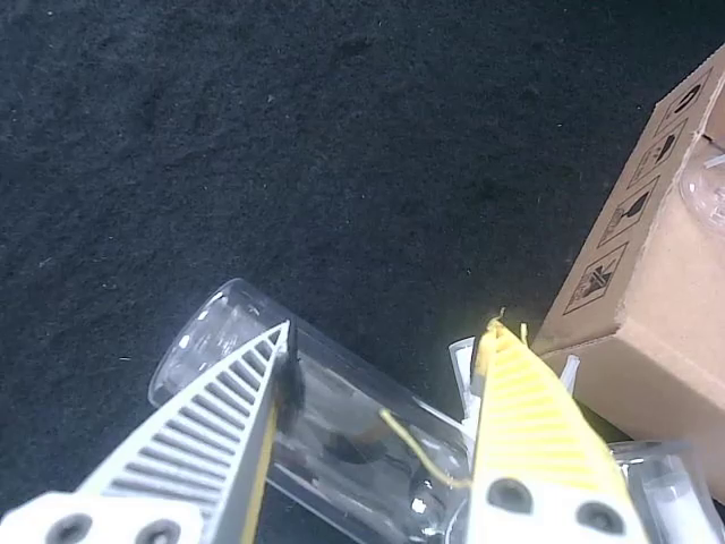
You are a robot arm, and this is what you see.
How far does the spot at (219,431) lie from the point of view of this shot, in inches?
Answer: 3.6 inches
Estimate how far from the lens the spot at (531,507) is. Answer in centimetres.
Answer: 7.4 centimetres
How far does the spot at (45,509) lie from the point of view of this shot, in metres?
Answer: 0.068 metres
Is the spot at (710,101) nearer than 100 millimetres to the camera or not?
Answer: no
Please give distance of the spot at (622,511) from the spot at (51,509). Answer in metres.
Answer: 0.078 metres
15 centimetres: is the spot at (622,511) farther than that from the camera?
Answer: no
